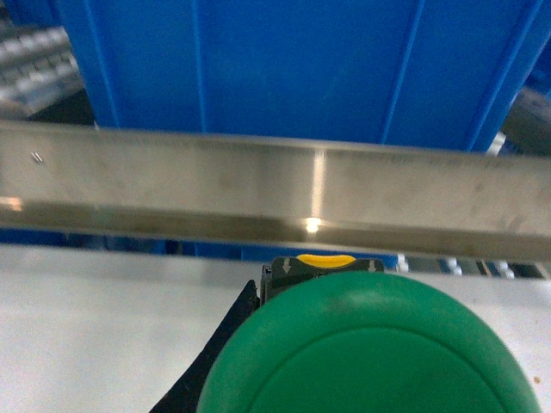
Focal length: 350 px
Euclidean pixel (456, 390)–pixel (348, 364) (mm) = 21
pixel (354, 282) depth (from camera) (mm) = 71
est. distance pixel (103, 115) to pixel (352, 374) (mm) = 275
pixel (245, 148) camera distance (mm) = 246
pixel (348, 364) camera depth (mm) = 62
